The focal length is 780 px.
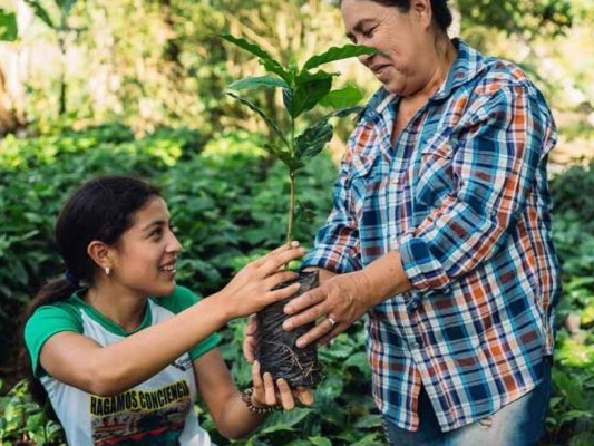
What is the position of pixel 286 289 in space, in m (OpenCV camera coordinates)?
(-0.02, 0.13, 1.58)

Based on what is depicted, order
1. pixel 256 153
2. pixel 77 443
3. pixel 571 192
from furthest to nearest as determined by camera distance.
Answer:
pixel 256 153, pixel 571 192, pixel 77 443

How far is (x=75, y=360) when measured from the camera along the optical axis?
171 centimetres

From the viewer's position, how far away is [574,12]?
29.6 ft

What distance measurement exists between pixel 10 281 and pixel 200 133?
6.58 metres

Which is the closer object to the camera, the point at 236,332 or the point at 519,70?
the point at 519,70

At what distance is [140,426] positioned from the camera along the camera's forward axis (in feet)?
6.51

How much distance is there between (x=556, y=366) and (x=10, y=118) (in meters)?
12.0

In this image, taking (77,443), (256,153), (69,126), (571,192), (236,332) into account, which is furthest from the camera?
(69,126)

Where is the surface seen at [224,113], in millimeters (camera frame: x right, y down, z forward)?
(-1218, -1853, 13324)

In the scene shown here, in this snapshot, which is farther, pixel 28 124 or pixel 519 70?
pixel 28 124

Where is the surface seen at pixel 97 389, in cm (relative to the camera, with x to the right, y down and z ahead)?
(-42, 35, 167)

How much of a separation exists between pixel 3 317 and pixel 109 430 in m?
2.22

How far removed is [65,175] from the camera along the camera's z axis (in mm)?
6089

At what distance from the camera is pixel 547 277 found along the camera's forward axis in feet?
5.57

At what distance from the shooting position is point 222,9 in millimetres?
12209

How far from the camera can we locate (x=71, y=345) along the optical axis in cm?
176

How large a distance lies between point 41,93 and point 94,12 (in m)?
2.56

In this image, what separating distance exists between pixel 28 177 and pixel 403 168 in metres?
4.93

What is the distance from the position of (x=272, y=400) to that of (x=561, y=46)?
76.4ft

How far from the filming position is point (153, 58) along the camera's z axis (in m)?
12.8

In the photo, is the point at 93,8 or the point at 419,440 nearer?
the point at 419,440

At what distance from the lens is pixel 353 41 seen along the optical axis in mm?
1852
